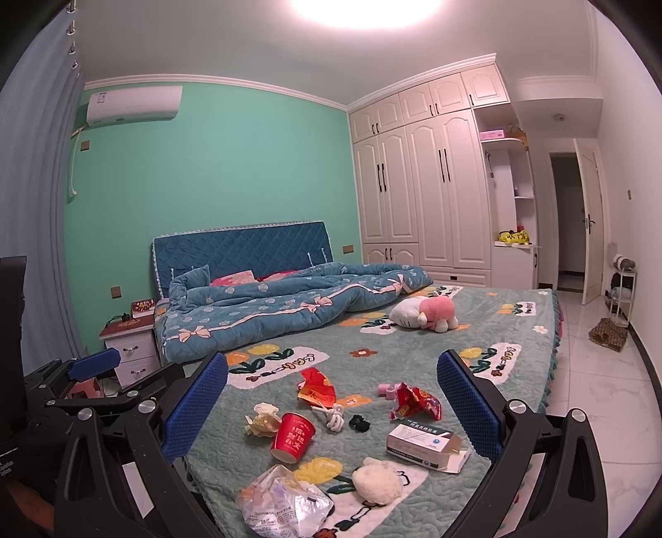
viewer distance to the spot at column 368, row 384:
2.1 feet
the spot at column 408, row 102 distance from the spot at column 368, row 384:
9.5 feet
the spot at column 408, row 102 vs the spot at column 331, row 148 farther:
the spot at column 331, row 148
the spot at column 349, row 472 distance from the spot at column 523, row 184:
9.5 feet
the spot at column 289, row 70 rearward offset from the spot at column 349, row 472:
5.3 feet
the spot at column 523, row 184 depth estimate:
6.5 feet
